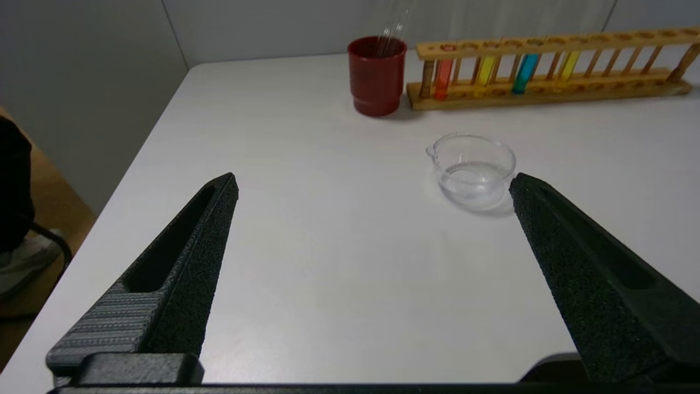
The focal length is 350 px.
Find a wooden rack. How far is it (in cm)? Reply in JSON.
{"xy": [555, 86], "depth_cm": 51.5}
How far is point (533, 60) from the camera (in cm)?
47.3
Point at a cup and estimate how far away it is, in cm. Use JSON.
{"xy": [375, 71], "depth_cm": 46.2}
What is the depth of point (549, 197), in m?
0.104
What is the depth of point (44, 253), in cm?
135.3
